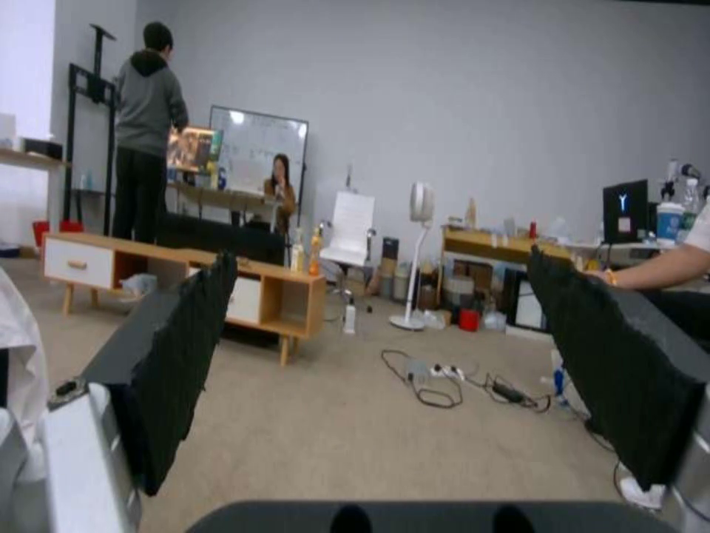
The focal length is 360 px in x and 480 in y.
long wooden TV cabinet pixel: <166, 253>
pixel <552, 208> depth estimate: 4.55 meters
